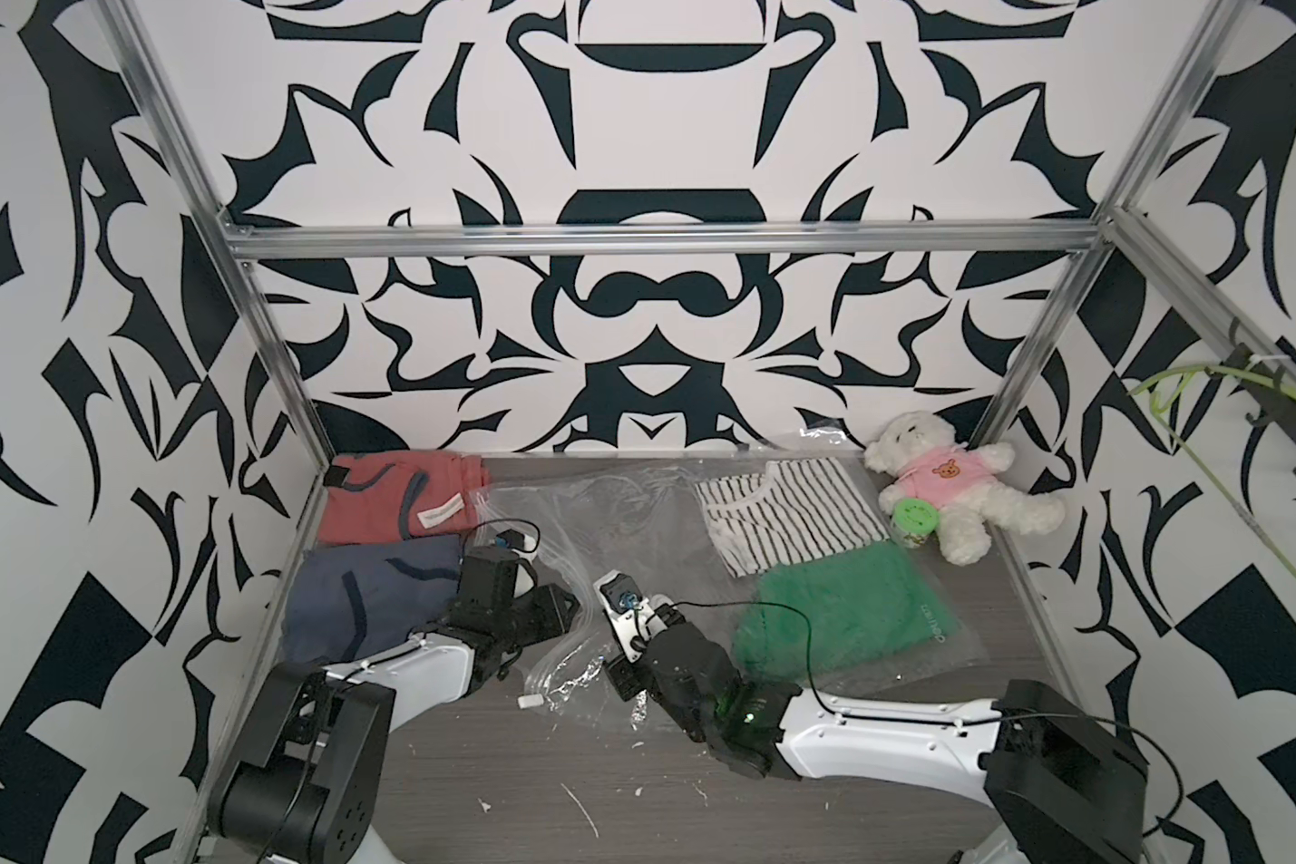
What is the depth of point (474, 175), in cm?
87.9
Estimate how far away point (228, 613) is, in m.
0.96
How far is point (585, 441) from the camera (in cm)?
124.1
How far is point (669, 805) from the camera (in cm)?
85.7
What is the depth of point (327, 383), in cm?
113.9
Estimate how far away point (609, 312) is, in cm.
104.8
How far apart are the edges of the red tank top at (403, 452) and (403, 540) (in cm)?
17.7
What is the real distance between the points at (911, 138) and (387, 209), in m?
0.68
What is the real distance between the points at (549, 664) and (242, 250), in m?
0.70
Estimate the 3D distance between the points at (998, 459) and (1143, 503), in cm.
24.1
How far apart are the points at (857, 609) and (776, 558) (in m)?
0.14
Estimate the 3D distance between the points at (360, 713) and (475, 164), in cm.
71.1
